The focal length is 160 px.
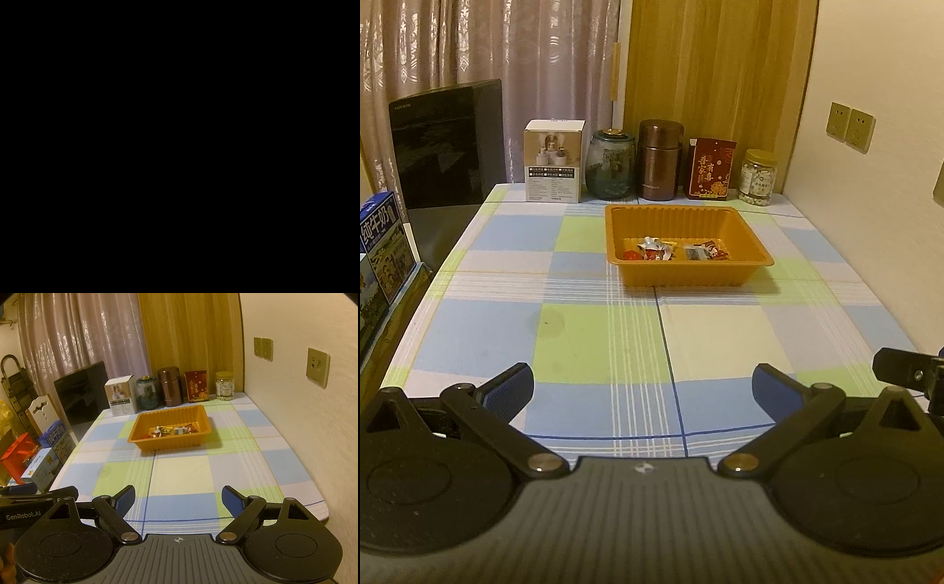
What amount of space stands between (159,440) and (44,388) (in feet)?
7.011

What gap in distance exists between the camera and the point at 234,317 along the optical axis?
0.628 meters

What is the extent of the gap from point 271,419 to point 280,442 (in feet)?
0.486

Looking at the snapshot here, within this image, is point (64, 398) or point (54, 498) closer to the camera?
point (54, 498)

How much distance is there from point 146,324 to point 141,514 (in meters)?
0.827

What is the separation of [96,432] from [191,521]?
0.614 meters

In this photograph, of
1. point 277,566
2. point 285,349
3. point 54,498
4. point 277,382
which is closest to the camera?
point 277,566

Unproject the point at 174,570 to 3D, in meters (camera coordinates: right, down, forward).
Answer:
(-0.001, 0.037, 0.041)

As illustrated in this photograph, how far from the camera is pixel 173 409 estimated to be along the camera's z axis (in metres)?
0.668

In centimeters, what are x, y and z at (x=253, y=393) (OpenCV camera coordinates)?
(37.9, -27.5, 76.1)

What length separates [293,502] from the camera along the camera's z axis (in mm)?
74

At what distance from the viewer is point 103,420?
2.705 ft

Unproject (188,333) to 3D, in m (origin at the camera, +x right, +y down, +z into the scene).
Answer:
(0.047, -0.568, 0.698)

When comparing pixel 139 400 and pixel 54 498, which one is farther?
pixel 139 400

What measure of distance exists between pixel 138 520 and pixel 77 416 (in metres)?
1.011

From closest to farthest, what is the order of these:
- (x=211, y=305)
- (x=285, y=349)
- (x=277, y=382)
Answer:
(x=285, y=349) → (x=277, y=382) → (x=211, y=305)

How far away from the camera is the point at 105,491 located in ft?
1.468

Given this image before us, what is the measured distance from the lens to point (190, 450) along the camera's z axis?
0.547 m

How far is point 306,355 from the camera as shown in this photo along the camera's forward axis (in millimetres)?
305

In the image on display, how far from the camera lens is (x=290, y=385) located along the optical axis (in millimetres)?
431

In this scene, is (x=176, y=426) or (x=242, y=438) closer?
(x=242, y=438)

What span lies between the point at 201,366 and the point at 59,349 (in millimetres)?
1686

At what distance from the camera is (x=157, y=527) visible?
13.55 inches
